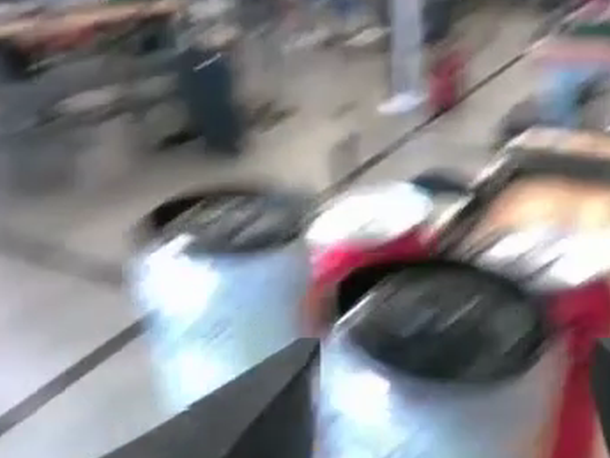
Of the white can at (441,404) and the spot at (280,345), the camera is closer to the white can at (441,404).
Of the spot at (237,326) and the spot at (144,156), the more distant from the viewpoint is the spot at (144,156).
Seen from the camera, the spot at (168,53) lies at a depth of 3.7m.
